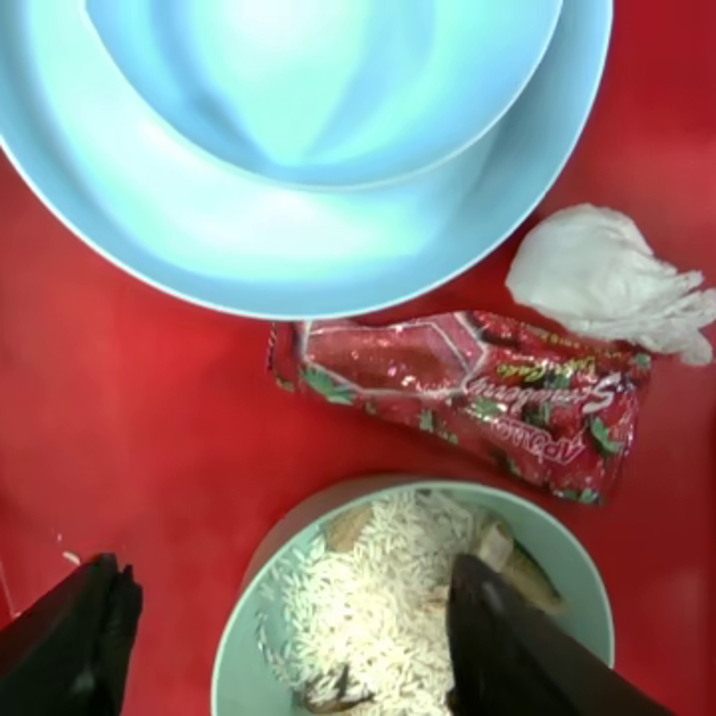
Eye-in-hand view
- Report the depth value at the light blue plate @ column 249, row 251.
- 19.6 cm.
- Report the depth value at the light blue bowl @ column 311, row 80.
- 19.4 cm.
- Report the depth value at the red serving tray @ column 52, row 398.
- 20.2 cm.
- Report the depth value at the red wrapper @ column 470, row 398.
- 21.8 cm.
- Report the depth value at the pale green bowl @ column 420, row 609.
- 21.9 cm.
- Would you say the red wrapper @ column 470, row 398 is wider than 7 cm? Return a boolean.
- False
